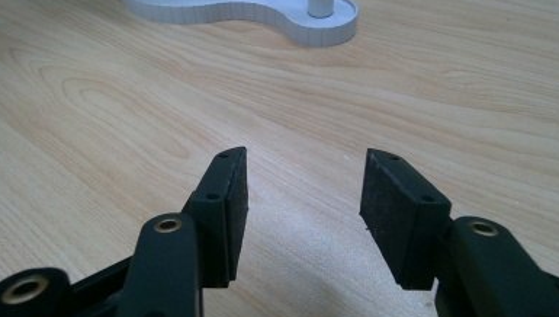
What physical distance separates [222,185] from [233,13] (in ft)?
0.751

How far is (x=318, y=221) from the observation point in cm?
14.7

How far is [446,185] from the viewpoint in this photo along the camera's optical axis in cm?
15.9

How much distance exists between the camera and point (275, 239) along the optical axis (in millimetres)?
142

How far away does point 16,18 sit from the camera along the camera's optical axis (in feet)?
0.934

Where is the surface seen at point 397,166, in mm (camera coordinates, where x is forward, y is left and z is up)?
(91, -34, -2)

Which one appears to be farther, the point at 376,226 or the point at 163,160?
the point at 163,160

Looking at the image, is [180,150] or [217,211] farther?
[180,150]

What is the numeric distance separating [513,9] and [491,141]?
0.175 meters

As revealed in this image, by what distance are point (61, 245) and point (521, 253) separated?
0.556 feet

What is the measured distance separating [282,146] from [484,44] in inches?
7.22

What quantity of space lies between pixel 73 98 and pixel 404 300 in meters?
0.228

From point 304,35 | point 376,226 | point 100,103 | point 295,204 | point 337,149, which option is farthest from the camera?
point 304,35

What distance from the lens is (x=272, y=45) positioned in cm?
24.4

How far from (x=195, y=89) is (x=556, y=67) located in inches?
9.83

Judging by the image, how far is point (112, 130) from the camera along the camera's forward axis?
0.624ft

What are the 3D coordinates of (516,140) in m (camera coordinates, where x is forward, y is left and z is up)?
(0.177, -0.134, 0.010)

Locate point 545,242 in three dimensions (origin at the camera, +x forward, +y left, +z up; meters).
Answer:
(0.138, -0.118, -0.037)

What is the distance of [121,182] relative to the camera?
0.165 m

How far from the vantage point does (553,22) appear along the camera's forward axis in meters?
0.257

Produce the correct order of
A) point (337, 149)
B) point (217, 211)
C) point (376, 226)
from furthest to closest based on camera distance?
point (337, 149) → point (376, 226) → point (217, 211)

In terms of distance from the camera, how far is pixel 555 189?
156 mm
